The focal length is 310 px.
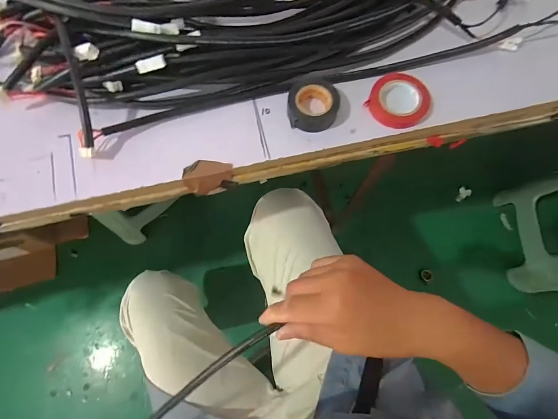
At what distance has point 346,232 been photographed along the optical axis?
3.885 feet

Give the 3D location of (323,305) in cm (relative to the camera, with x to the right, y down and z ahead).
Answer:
(3.4, 7.6, 24.9)

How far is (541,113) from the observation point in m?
0.351

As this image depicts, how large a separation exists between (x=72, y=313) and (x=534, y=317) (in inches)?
58.82

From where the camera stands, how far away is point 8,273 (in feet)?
3.338

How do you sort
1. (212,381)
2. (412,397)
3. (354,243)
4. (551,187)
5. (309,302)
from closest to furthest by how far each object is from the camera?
1. (309,302)
2. (412,397)
3. (212,381)
4. (551,187)
5. (354,243)

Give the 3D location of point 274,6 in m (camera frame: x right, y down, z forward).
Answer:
(-0.005, -0.224, 0.349)

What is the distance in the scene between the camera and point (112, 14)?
31.3 cm

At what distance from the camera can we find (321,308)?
24.9 centimetres

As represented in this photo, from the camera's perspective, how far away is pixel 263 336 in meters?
0.272

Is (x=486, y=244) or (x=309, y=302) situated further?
(x=486, y=244)

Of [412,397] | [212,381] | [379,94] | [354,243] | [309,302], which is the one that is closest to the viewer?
[309,302]

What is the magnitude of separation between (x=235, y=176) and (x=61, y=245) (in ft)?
3.251

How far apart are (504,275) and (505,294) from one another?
0.236 feet

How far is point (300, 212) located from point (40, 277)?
1.076 metres

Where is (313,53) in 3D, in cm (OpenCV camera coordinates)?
(3.9, -17.9, 36.2)

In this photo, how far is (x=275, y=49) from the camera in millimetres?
350

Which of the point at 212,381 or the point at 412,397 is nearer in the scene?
the point at 412,397

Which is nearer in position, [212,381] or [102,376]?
[212,381]

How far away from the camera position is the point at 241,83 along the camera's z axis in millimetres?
332

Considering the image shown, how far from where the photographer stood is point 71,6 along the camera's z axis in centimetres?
30.0

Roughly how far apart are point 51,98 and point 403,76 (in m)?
0.376

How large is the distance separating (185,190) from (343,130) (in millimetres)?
176
